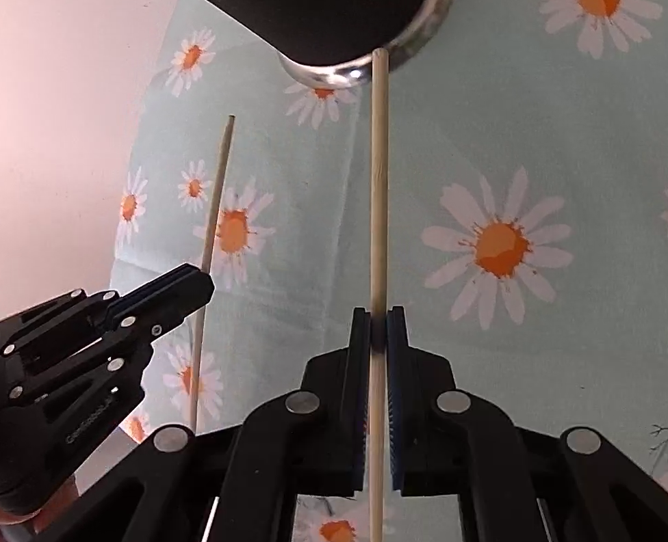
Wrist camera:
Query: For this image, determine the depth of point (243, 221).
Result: 248 mm
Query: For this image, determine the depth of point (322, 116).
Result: 222 mm
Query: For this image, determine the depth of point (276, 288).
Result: 232 mm
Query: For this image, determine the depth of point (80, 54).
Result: 1105 mm
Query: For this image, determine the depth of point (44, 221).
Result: 1170 mm
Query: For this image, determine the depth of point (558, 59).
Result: 153 mm
